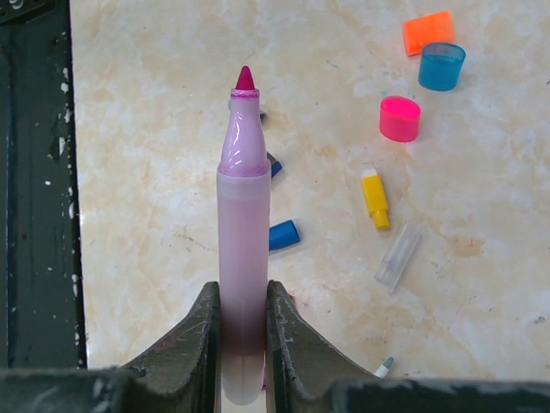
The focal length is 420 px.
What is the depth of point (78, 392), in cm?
3.4
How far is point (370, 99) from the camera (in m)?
0.30
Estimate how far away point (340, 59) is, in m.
0.32
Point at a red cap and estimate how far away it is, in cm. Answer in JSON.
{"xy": [398, 126], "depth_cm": 27.3}
